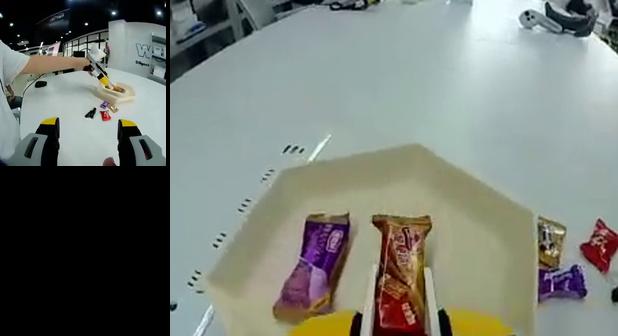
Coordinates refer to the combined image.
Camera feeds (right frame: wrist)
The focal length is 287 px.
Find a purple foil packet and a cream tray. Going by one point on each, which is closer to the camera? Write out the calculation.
Purple foil packet: at (313, 264), depth ≈ 16.5 cm
Cream tray: at (481, 215), depth ≈ 19.9 cm
Depths: 16.5 < 19.9
Closer to the camera: purple foil packet
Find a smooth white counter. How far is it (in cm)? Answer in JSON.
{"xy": [474, 77], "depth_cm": 40.5}
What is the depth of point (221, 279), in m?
0.152
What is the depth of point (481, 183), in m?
0.197
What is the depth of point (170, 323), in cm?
14.8
